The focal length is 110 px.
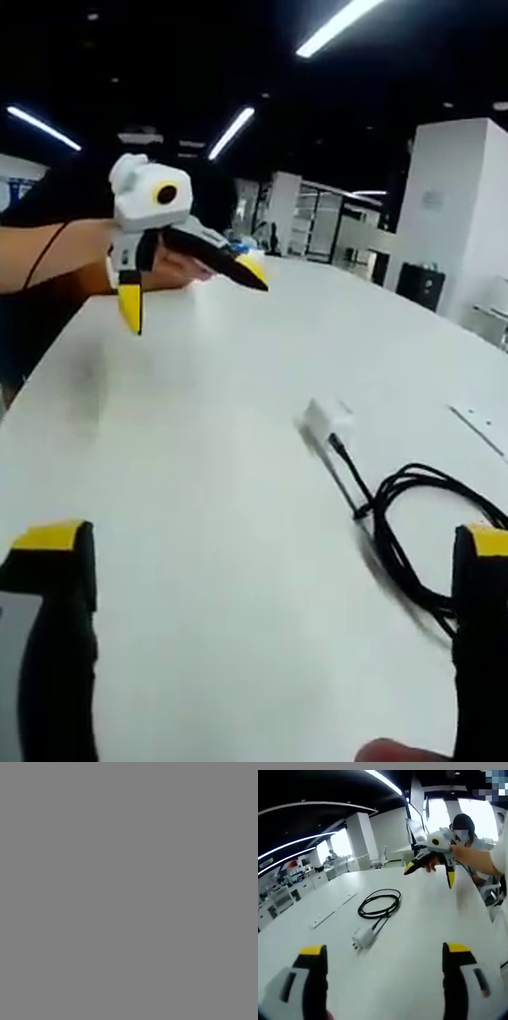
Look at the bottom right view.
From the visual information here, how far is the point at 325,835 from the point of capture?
15.750 ft

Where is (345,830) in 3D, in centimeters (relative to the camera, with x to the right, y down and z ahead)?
(-185.3, -318.4, 447.8)

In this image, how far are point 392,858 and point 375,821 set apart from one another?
1958 millimetres

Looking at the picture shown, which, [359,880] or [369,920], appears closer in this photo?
[369,920]

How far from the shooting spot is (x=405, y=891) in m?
0.457

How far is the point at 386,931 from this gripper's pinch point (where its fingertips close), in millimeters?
168

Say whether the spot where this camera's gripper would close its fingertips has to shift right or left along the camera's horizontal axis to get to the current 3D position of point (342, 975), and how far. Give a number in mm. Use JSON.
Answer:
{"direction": "left", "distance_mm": 85}

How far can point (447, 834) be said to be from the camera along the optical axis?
253 millimetres

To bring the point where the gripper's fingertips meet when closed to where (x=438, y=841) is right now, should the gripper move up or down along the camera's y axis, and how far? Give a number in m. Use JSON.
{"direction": "up", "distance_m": 0.212}

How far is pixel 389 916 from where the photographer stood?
0.337 m

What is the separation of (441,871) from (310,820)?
14.488 feet

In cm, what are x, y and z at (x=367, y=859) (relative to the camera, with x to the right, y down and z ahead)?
(-52.8, -117.0, 349.8)

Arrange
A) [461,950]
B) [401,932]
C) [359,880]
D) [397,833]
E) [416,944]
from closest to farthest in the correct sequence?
[461,950], [416,944], [401,932], [359,880], [397,833]

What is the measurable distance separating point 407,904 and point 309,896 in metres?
0.798

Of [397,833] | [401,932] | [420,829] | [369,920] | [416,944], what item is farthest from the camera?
[397,833]

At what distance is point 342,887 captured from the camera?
2.408 ft

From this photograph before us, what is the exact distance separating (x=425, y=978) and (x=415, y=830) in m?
0.976

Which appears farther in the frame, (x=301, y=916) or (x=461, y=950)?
(x=301, y=916)

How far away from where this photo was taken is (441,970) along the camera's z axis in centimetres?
14.6

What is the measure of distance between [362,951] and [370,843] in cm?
447.8

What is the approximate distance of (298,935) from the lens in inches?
12.97

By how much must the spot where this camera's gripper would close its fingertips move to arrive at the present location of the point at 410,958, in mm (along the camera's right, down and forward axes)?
(61, 80, 70)

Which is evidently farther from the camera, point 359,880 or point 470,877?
point 359,880

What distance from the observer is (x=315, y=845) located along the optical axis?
532.6 cm

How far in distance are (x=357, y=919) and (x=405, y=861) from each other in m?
2.192

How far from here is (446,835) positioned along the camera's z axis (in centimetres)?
25.5

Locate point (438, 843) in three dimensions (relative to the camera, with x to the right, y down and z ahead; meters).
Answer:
(0.168, -0.156, 0.276)
